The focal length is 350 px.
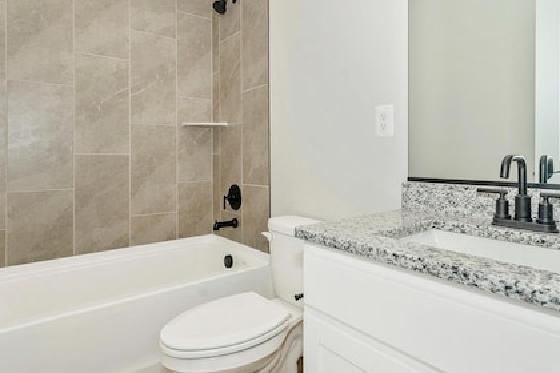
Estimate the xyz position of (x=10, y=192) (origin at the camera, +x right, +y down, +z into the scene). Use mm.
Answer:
(-1429, 22, 1925)

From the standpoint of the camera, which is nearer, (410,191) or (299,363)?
(410,191)

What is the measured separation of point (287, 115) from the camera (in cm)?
188

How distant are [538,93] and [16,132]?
2363mm

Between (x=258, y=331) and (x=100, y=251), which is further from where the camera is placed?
(x=100, y=251)

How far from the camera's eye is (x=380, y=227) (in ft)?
3.17

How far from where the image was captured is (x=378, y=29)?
4.43ft

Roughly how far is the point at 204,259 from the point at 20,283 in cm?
99

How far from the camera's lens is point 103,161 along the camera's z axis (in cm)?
217

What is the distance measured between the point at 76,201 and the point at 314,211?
141cm

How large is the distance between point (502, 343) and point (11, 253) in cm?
226

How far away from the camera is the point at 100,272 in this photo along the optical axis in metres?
2.05

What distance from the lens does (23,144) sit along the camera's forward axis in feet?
6.36

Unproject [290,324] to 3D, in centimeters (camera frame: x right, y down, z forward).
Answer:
(4, 54, 142)

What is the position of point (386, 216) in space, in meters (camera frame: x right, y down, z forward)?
(0.36, 0.10, 1.15)

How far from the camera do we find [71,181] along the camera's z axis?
82.1 inches

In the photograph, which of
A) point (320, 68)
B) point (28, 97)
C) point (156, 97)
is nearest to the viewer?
point (320, 68)

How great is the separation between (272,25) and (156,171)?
1210mm

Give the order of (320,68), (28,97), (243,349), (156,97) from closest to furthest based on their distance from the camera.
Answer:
(243,349) → (320,68) → (28,97) → (156,97)

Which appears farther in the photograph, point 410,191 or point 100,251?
point 100,251

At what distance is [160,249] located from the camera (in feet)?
7.45

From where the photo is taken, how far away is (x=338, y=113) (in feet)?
5.13

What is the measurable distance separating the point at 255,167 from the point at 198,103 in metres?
0.73
